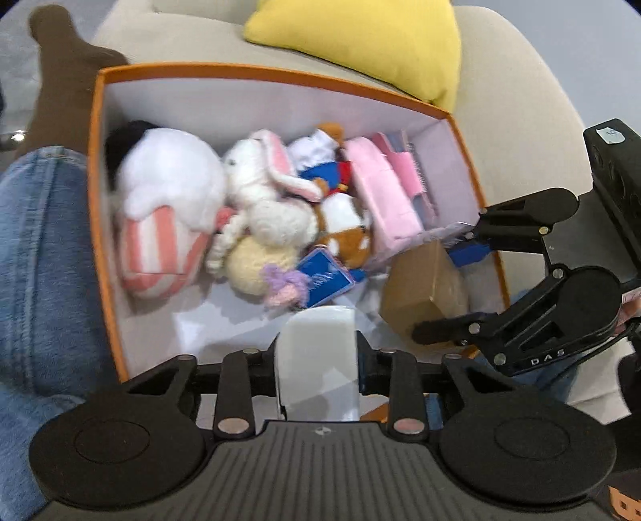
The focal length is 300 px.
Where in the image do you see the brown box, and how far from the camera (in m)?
(424, 288), 0.201 m

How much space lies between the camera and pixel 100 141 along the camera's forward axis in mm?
103

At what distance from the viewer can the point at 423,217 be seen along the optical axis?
0.248m

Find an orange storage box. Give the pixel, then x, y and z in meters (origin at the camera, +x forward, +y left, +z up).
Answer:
[280, 75], at (0.155, 0.026, 0.121)

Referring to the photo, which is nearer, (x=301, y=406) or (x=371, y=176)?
(x=301, y=406)

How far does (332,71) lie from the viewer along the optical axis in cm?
35.7

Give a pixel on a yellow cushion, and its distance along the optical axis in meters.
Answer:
(360, 40), 0.330 meters

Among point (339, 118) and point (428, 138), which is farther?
point (428, 138)

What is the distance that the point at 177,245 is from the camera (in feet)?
0.467

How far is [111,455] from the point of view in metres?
0.042

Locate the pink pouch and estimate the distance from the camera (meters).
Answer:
(380, 200), 0.227 meters

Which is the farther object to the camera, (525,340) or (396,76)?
(396,76)

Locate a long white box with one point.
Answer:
(321,336)

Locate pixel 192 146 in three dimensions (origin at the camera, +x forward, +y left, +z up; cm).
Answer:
(15.4, 7.8, 7.5)

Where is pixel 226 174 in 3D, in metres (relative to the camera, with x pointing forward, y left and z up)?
(0.181, 0.063, 0.063)

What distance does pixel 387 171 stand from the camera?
23.4 cm

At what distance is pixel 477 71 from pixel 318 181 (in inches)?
21.97

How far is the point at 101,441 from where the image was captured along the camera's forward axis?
0.147 feet

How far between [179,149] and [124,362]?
0.119 m

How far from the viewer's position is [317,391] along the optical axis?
0.337ft

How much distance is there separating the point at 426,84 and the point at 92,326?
56.6 centimetres

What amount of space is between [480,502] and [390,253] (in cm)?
20.2
